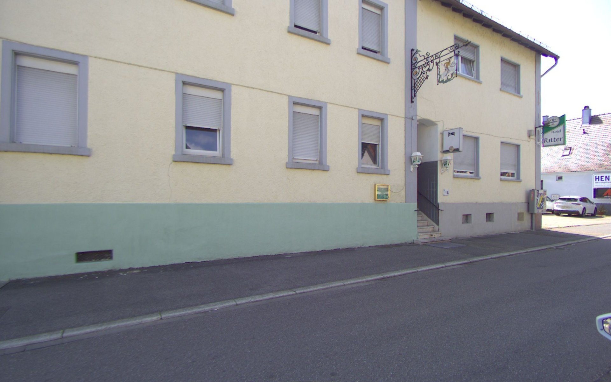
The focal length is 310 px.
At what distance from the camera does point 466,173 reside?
12.2 metres

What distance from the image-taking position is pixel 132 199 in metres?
6.25

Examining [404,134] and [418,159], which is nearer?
[404,134]

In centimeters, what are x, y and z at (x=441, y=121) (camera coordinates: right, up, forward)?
(484, 249, 1129)

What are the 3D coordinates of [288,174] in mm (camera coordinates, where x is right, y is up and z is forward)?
(-492, 463, 8027)

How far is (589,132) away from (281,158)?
3560 cm

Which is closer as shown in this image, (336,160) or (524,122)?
(336,160)

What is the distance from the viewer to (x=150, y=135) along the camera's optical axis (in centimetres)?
641

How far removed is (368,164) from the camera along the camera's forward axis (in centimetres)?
969

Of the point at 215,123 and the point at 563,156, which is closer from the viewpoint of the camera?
the point at 215,123

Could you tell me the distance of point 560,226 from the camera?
14932 mm

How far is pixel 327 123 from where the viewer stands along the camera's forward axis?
8655 mm

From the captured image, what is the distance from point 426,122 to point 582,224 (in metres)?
11.7

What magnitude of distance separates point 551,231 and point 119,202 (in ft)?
51.3

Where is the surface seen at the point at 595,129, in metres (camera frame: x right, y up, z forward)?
(27.30, 5.79, 29.70)

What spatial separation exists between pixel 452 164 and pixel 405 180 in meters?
2.92

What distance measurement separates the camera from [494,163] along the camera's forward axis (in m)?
13.1

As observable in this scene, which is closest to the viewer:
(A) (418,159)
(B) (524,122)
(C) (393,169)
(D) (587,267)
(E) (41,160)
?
(E) (41,160)

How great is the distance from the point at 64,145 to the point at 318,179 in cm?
549

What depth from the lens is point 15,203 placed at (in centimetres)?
535

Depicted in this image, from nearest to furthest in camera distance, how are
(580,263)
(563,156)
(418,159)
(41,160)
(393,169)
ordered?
(41,160) → (580,263) → (393,169) → (418,159) → (563,156)

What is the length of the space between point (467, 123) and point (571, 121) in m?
29.1

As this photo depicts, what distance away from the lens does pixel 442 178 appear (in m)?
11.3
